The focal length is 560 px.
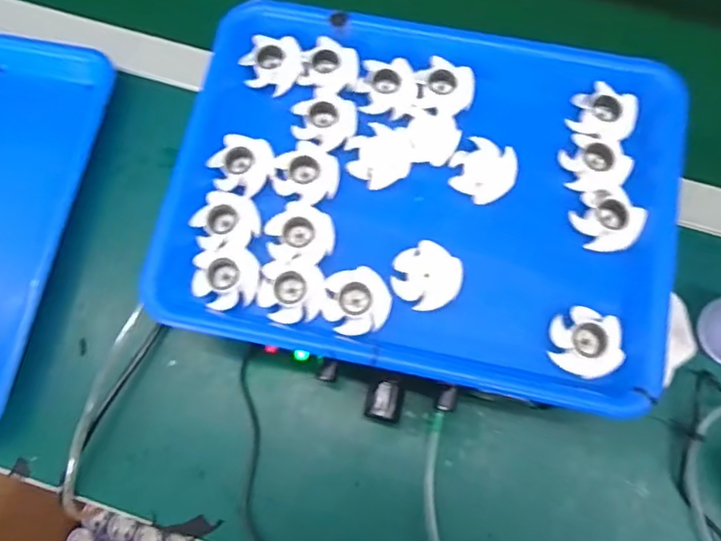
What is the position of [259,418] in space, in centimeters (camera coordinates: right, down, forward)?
(-7.9, 11.4, 42.3)

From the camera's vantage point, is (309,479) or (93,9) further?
(93,9)

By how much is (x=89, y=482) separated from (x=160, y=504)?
5.6 centimetres

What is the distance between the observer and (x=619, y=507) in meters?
0.402

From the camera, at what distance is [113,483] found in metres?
0.410

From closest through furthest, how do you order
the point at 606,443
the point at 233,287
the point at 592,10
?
1. the point at 233,287
2. the point at 606,443
3. the point at 592,10

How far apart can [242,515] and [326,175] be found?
10.07 inches

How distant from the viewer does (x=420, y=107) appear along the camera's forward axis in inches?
16.25

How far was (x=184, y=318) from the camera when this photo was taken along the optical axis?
14.39 inches

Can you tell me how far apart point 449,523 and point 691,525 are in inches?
6.87

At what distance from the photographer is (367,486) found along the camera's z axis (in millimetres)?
412

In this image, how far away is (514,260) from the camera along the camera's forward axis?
0.388m

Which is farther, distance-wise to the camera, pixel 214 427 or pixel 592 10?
pixel 592 10

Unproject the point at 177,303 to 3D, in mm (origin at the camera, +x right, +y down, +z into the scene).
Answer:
(-122, 22, 369)

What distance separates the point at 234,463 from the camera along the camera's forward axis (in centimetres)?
41.4

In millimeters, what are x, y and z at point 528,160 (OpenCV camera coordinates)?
(119, -78, 403)

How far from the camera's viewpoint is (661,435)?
0.415 m

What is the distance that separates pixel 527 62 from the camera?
419 mm

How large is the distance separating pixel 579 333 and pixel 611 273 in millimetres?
48

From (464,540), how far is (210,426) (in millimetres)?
209

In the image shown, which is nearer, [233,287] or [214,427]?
[233,287]

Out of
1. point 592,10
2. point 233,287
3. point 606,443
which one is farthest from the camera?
point 592,10

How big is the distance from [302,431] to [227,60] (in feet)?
0.927
